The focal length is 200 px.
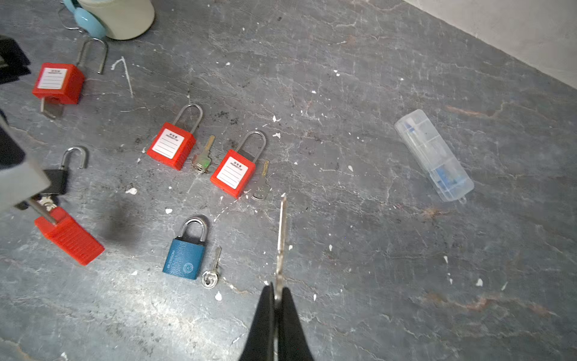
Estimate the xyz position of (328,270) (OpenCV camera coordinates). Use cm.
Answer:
(6.4, 10.5, 24.9)

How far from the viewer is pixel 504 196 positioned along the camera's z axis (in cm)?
29.3

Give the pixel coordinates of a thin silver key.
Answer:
[282, 231]

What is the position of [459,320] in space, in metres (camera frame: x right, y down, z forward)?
(0.223, 0.160, 0.246)

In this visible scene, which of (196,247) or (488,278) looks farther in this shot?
(488,278)

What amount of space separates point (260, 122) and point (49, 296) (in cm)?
30.4

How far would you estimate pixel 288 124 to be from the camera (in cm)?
29.4

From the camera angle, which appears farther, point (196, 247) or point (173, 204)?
point (173, 204)

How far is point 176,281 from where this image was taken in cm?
23.2

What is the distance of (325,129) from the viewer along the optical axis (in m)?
0.30

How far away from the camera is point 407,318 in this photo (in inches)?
9.54

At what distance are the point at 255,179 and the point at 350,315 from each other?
0.624ft

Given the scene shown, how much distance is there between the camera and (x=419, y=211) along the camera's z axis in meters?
0.28

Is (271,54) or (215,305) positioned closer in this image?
(215,305)

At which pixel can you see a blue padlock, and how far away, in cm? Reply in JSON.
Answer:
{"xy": [184, 258], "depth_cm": 22.6}

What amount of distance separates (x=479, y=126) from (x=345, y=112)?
217 millimetres

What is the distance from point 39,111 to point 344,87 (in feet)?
1.40

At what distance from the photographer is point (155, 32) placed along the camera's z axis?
31.7 centimetres

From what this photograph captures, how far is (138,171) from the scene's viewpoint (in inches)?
10.26
